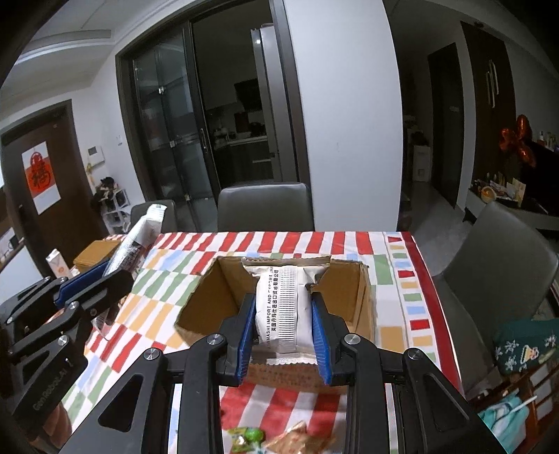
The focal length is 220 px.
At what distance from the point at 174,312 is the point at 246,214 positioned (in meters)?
0.462

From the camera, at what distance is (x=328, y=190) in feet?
4.440

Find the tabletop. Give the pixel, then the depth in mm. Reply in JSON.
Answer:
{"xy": [395, 279], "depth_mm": 438}

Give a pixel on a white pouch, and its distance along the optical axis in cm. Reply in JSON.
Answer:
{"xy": [282, 307], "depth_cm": 10.2}

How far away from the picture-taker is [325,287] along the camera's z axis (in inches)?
12.77

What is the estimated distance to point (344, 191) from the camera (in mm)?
1329

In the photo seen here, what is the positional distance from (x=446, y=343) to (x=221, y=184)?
174.1 centimetres

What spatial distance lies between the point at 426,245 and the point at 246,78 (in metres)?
3.387

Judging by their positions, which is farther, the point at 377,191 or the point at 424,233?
the point at 424,233

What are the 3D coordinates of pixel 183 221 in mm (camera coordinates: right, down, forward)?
(-974, -192, 1957)

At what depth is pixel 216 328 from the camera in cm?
32.8

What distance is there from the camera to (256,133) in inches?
131.12

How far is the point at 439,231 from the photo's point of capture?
1743mm

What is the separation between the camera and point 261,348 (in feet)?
0.329

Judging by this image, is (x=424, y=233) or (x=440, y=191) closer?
(x=424, y=233)

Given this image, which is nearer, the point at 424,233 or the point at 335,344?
the point at 335,344

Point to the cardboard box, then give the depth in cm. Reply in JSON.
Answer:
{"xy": [224, 297], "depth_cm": 35.9}

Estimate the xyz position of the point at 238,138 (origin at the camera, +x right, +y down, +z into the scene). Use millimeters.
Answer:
(-769, -1808, 3441)

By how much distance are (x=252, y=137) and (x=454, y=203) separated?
10.572 ft

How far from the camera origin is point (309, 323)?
3.94 inches
